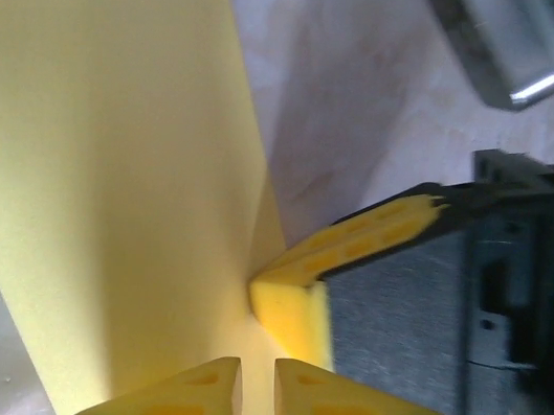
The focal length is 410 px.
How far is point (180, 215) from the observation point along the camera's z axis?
11.9 centimetres

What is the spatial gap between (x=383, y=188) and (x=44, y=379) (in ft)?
0.474

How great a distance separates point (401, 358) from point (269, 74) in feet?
0.309

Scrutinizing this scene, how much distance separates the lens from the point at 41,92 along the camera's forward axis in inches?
3.66

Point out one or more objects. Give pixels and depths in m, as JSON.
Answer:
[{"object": "paper", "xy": [115, 184], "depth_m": 0.106}]

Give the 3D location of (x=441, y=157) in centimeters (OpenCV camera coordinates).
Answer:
(8.3, -2.5, 21.3)

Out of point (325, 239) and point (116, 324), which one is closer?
point (116, 324)

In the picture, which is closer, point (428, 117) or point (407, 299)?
point (407, 299)

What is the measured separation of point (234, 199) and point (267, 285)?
0.029 metres

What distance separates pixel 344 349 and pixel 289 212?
0.055m

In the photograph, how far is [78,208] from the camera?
3.93 inches

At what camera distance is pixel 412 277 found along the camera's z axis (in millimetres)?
99

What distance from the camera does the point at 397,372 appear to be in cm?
10.6

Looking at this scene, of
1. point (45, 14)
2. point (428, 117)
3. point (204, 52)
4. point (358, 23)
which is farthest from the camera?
point (428, 117)

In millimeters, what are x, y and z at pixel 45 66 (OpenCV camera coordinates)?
(-53, -33, 93)

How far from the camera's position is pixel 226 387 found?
0.074 m

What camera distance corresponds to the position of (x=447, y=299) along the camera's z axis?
98mm

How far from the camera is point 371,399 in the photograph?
70 millimetres
